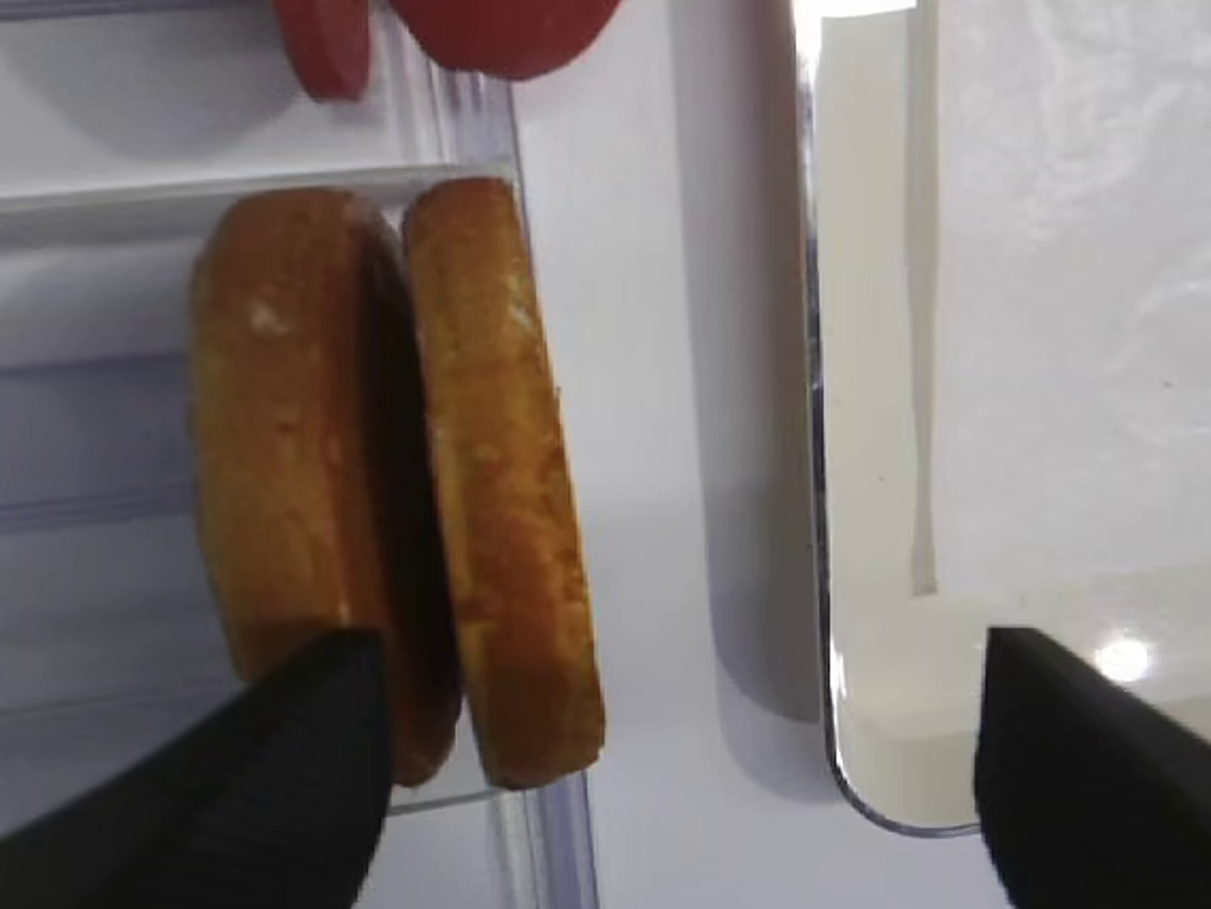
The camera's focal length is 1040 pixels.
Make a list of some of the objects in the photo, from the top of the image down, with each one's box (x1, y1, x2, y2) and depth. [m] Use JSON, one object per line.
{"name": "brown bread slice", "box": [404, 179, 604, 788], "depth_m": 0.133}
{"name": "brown bread slice", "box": [192, 189, 460, 786], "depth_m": 0.131}

